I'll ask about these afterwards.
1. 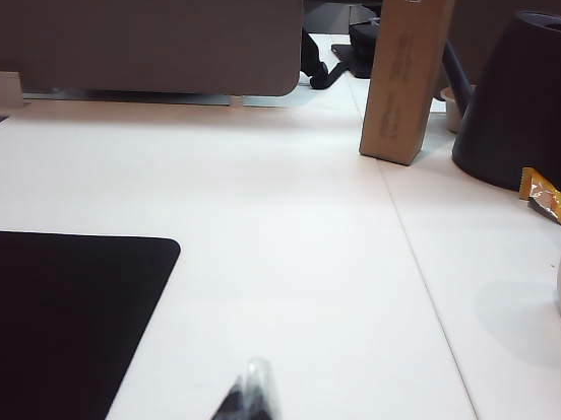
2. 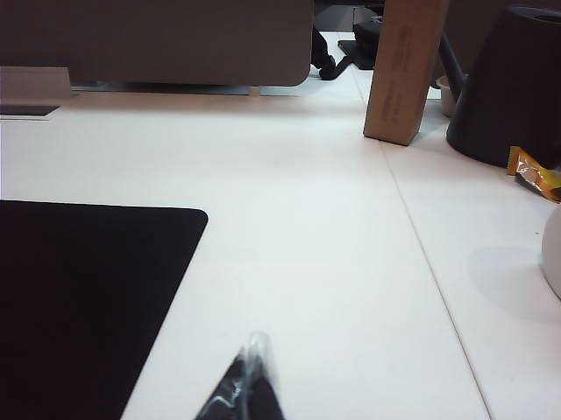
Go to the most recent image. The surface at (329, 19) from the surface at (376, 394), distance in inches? 139.9 inches.
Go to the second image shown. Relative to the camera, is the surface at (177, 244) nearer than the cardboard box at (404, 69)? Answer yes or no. Yes.
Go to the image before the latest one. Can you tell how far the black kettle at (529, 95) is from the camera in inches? 19.0 inches.
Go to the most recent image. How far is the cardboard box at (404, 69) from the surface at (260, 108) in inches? 10.2 inches.
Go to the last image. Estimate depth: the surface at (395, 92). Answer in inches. 20.9 inches.
